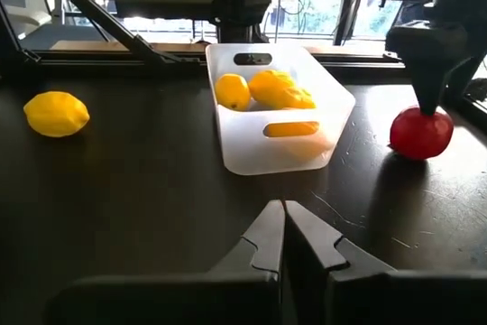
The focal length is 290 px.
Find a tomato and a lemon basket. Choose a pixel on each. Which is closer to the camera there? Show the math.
Tomato: pixel (421, 132), depth ≈ 33.4 cm
Lemon basket: pixel (259, 153), depth ≈ 30.2 cm
Depths: 30.2 < 33.4
Closer to the camera: lemon basket
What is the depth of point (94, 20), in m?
0.443
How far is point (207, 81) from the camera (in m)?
0.511
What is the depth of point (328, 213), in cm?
28.6
